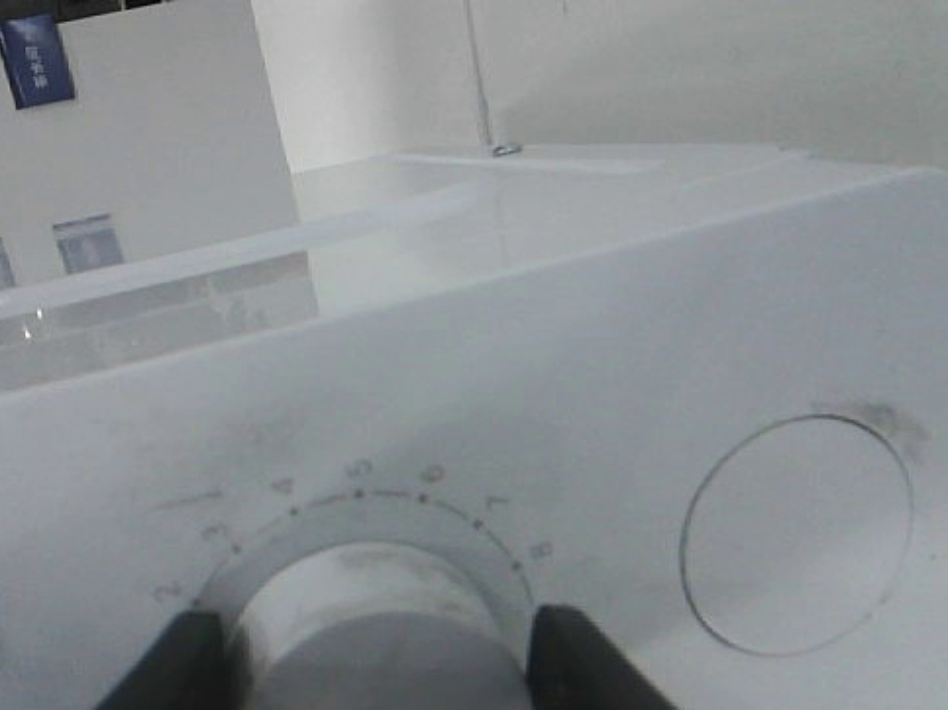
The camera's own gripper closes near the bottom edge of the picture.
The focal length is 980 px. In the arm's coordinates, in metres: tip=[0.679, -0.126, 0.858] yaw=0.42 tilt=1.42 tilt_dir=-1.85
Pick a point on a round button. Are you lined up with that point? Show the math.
Round button: at (799, 536)
Going straight down, the gripper lands at: (368, 689)
Gap right in the image ≈ -0.006 m, ignoring height (the point only appears right of the landing spot because of the viewpoint)
Gap up in the image ≈ -0.009 m, ignoring height (the point only appears above the landing spot because of the viewpoint)
Image right, in the arm's axes = (cos(yaw), sin(yaw)) = (cos(0.42), sin(0.42)) = (0.913, 0.408)
Image up, in the arm's axes = (-sin(yaw), cos(yaw)) = (-0.408, 0.913)
Move = gap right × image right + gap up × image up = -0.006 × (0.913, 0.408) + (-0.009) × (-0.408, 0.913) = (-0.002, -0.011) m
New position = tip + move = (0.679, -0.126) + (-0.002, -0.011) = (0.677, -0.137) m
Distance to move = √((-0.002)² + (-0.011)²) = 0.011 m
Lined up (within 0.02 m)? 0.011 < 0.02, so yes
